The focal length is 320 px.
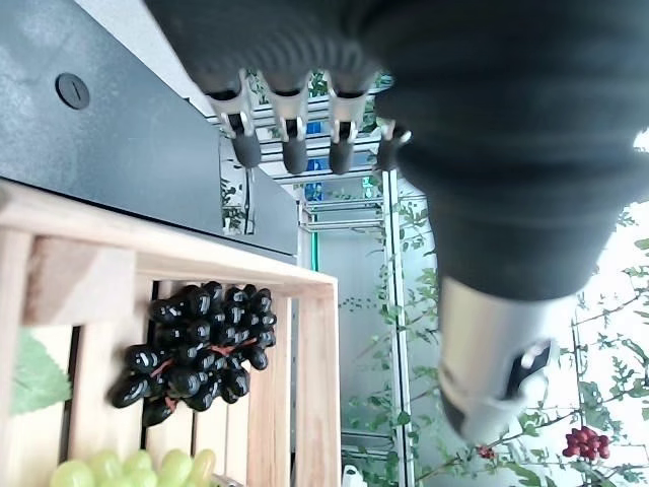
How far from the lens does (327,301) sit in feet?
1.34

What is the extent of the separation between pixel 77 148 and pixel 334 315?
0.29 metres

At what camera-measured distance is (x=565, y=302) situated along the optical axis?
6.1 centimetres

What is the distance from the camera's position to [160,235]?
0.391 ft

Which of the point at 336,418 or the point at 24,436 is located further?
the point at 336,418

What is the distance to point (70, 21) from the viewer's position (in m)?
0.23

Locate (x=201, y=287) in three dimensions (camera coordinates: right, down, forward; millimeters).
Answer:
(-109, 22, 268)

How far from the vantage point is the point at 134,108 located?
283mm

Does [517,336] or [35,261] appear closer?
[517,336]

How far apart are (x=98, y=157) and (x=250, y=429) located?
332mm

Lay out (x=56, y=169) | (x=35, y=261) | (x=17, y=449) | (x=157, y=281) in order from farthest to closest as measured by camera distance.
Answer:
(x=157, y=281)
(x=56, y=169)
(x=17, y=449)
(x=35, y=261)

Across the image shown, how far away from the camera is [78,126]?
23.0 centimetres

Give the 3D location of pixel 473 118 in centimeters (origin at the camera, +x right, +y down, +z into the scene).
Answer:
(2.3, -2.3, 5.2)

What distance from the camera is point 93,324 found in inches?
7.97

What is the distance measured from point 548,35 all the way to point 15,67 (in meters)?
0.28

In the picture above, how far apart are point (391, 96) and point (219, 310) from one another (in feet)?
0.78

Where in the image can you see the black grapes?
(198,350)

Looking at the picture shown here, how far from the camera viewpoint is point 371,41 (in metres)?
0.06
